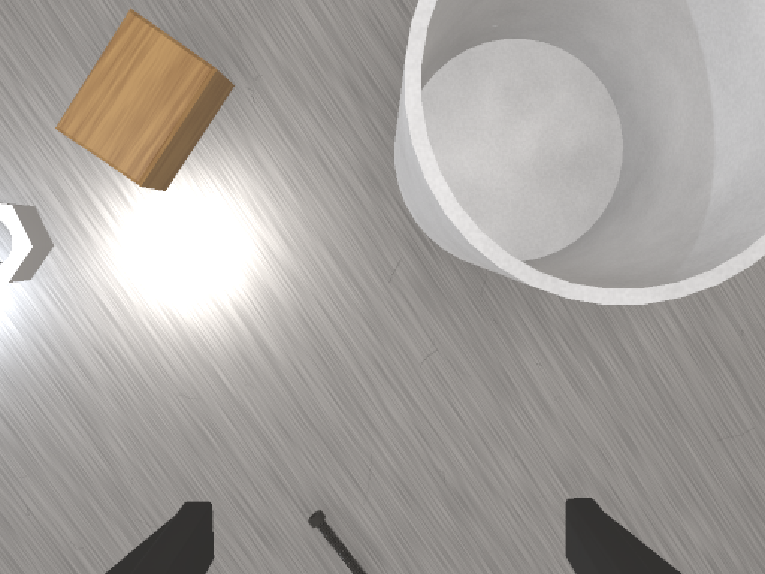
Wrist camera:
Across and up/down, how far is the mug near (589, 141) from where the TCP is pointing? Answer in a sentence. Move 6.8 centimetres right and 9.5 centimetres up.
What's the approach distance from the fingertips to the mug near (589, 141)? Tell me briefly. Close to 8.3 centimetres.
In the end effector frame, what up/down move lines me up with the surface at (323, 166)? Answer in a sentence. Nudge it 8.7 centimetres up.
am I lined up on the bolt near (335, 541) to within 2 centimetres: No
